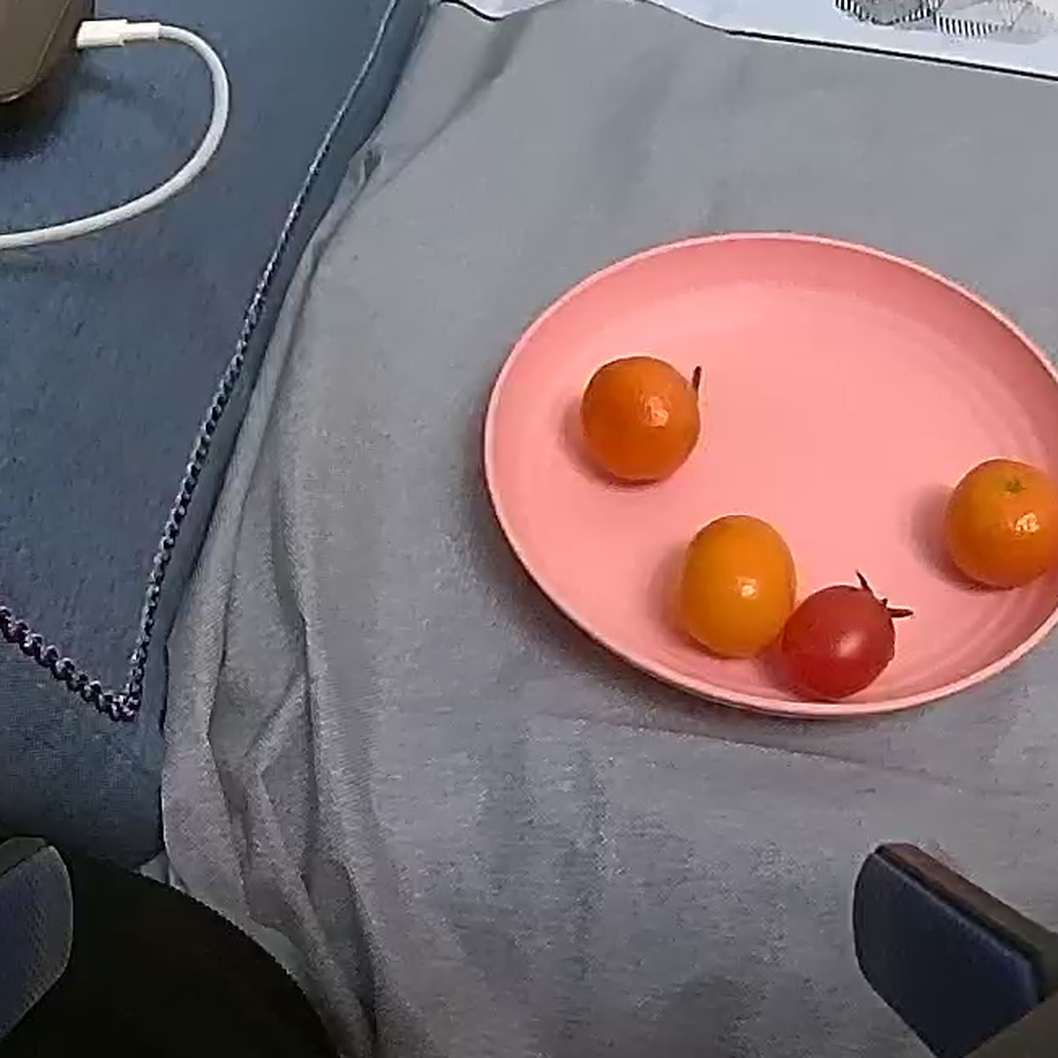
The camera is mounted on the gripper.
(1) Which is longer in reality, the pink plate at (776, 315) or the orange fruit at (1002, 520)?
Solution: the pink plate
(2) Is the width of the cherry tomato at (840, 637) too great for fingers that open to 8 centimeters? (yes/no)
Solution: no
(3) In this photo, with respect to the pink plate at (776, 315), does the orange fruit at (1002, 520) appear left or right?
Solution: right
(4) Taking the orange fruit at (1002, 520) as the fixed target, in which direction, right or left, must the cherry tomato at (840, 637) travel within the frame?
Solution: right
